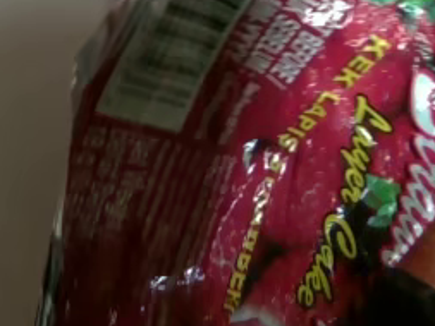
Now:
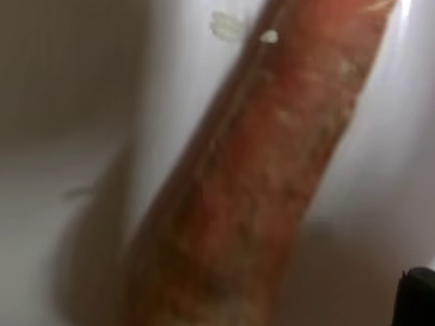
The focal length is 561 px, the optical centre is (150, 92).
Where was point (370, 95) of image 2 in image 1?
out of view
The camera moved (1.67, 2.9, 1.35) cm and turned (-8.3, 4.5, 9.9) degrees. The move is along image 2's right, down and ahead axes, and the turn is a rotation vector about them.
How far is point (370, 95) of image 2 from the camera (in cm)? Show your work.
In image 1: out of view, so can't triangulate
Estimated depth ≈ 11.3 cm
